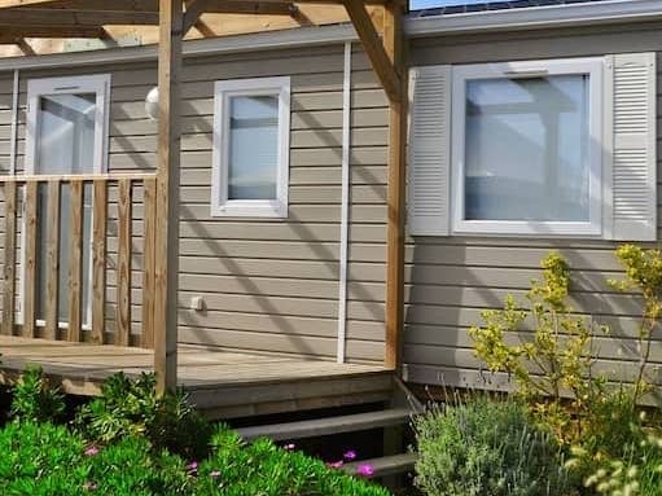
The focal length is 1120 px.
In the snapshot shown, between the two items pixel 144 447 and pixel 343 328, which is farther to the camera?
pixel 343 328

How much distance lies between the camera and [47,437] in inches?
183

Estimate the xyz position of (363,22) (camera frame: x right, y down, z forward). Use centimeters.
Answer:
(18, -129, 642)

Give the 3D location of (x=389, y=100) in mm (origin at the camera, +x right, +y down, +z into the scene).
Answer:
(350, -896, 6823)

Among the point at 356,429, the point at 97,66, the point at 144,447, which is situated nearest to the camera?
the point at 144,447

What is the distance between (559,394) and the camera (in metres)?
6.34

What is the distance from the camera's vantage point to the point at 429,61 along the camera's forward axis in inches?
272

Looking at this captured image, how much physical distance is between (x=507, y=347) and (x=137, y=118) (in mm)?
3151

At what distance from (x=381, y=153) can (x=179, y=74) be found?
2037 mm

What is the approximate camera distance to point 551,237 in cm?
657

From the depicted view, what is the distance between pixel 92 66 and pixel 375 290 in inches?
111

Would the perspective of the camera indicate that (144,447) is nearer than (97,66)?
Yes

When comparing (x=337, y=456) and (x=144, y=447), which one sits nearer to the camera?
(x=144, y=447)

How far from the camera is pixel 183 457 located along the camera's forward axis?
5113 millimetres

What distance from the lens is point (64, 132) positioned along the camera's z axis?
831 centimetres

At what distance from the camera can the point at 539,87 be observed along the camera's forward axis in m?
6.68

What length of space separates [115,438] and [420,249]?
2.57 m

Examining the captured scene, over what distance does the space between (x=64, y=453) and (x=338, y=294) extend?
10.1ft

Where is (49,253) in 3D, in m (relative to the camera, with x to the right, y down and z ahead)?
(-1.48, 0.03, 5.81)

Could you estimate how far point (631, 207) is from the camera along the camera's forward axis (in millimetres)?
6365

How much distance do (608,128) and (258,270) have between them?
239 centimetres

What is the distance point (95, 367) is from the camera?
6129 mm

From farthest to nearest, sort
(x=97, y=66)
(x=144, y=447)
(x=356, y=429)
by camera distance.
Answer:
(x=97, y=66), (x=356, y=429), (x=144, y=447)
